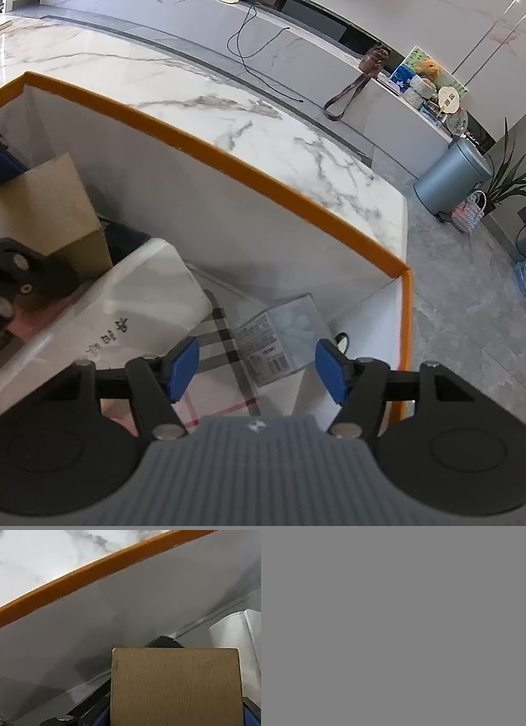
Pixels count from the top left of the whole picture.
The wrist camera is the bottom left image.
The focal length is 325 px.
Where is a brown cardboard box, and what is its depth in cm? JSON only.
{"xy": [175, 710], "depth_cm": 12.8}
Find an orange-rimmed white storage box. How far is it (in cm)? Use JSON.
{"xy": [135, 550], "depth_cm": 15.1}
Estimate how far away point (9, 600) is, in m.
0.264
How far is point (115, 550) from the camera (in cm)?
30.3
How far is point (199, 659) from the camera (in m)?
0.138
